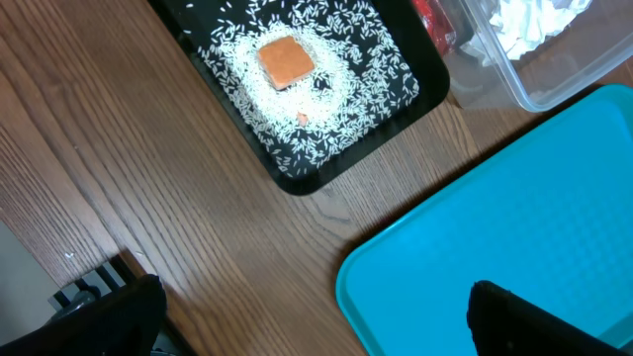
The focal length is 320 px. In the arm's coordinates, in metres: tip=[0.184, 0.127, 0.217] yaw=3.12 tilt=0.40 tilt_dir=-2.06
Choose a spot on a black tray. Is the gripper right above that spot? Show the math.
Black tray: pixel (300, 184)
Going straight down, the gripper lands at: (273, 191)
Gap right in the image ≈ 0.026 m
Gap up in the image ≈ 0.007 m
Image right, in the arm's axes = (cos(yaw), sin(yaw)) = (cos(3.12), sin(3.12)) = (-1.000, 0.022)
Image up, in the arm's axes = (-sin(yaw), cos(yaw)) = (-0.022, -1.000)
Move = gap right · image right + gap up · image up = 0.026 · (-1.000, 0.022) + 0.007 · (-0.022, -1.000) = (-0.026, -0.006) m
Target = tip + move = (0.184, 0.127) + (-0.026, -0.006) = (0.158, 0.121) m
Distance to move = √((-0.026)² + (-0.006)²) = 0.027 m
Lined up (within 0.02 m)? 0.027 ≥ 0.02, so no
